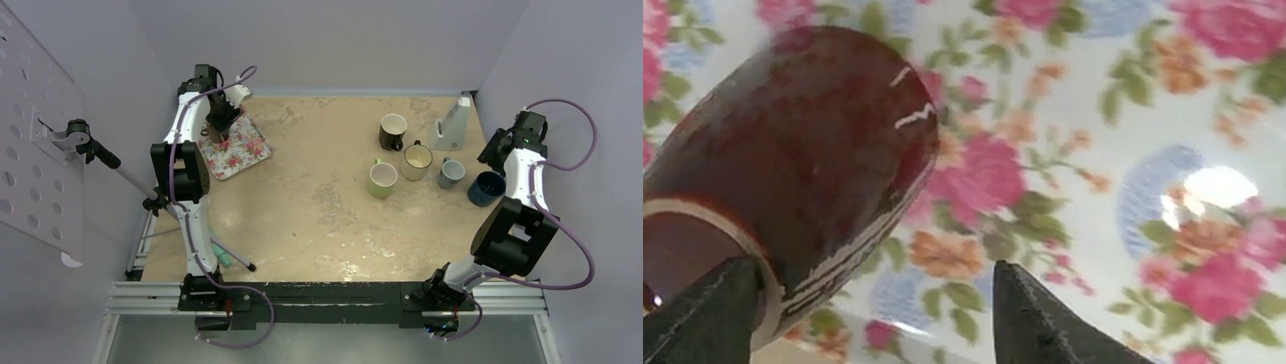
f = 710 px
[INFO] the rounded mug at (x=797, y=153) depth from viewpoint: 16.2cm
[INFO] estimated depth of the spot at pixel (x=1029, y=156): 21.6cm
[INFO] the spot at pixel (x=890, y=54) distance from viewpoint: 20.6cm
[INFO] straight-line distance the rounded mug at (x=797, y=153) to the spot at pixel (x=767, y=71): 3.3cm
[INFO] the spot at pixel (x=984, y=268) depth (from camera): 23.8cm
